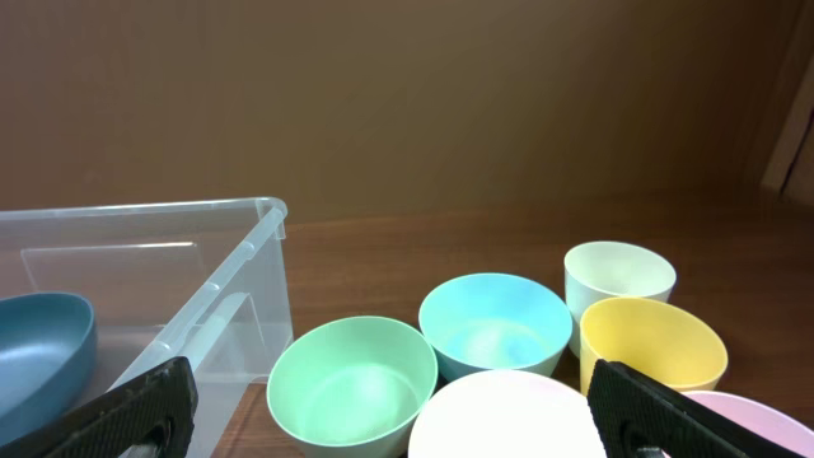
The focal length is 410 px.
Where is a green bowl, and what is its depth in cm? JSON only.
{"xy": [354, 374], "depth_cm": 34.1}
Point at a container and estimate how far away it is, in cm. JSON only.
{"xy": [173, 265], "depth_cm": 39.2}
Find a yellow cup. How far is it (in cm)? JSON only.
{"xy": [642, 332], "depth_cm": 27.8}
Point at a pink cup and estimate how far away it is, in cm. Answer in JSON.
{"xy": [765, 420], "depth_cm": 19.4}
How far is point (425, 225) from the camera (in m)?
0.593
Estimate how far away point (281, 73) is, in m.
0.541
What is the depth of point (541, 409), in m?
0.266
